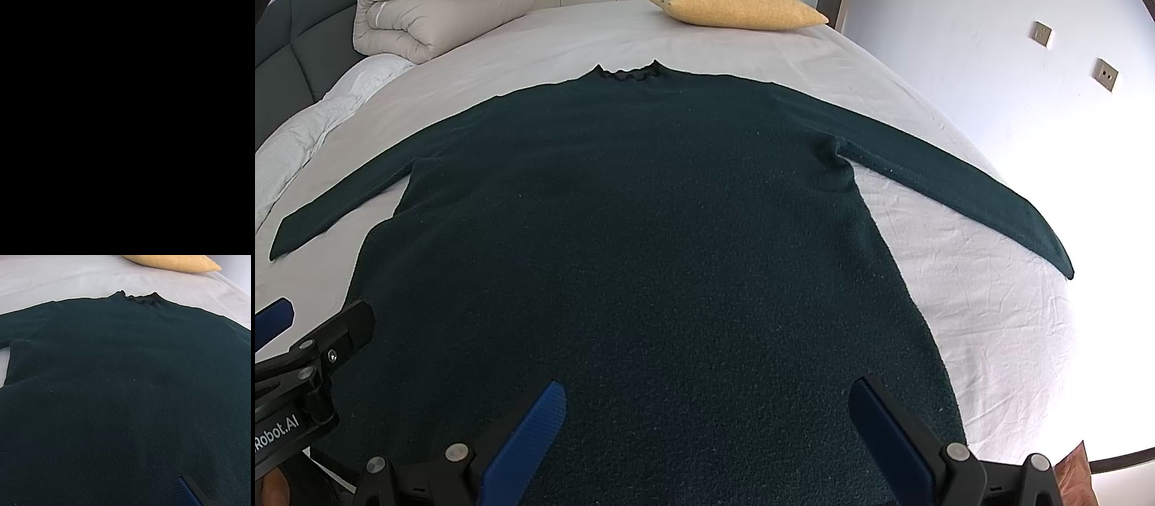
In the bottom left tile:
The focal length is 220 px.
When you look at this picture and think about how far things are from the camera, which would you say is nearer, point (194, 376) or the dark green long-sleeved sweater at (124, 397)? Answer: The dark green long-sleeved sweater at (124, 397).
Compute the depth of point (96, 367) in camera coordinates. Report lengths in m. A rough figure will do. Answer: Approx. 0.31 metres.
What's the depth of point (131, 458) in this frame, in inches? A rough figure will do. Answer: Approx. 8 inches.
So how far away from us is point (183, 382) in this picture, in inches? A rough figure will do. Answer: Approx. 12 inches.
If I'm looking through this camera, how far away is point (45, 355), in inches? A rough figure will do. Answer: Approx. 12 inches.
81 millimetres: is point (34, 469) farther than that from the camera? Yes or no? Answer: Yes.
